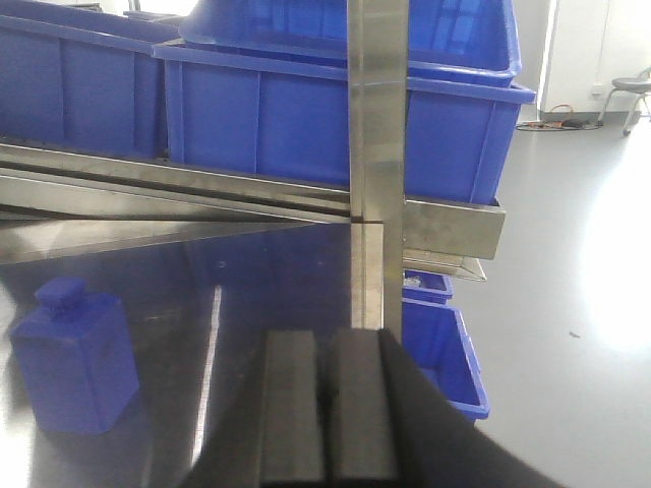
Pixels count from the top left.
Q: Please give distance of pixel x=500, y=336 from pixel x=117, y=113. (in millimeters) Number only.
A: 1332
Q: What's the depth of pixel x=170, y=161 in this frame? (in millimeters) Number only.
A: 689
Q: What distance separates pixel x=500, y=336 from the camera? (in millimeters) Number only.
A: 1612
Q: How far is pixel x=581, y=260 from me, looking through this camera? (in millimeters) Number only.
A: 2086
